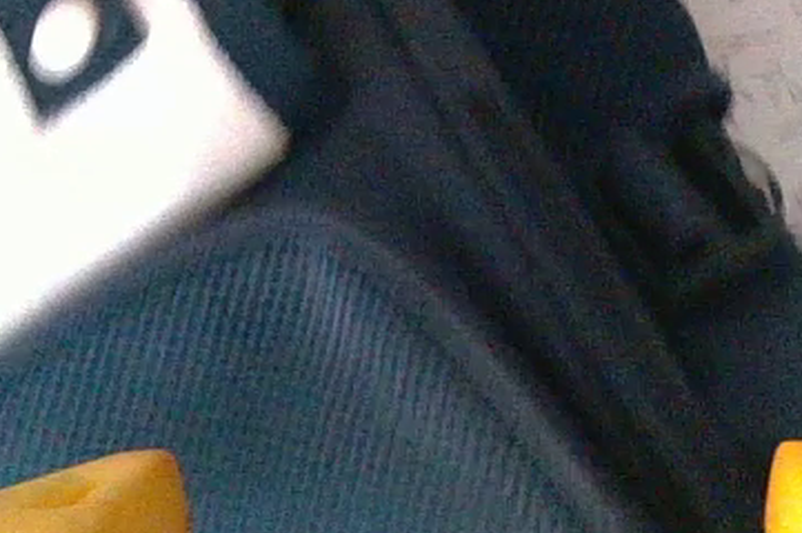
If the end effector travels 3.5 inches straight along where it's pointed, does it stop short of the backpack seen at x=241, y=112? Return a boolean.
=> False
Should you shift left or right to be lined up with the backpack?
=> Left
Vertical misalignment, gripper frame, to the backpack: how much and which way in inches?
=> Up: 0.8 inches
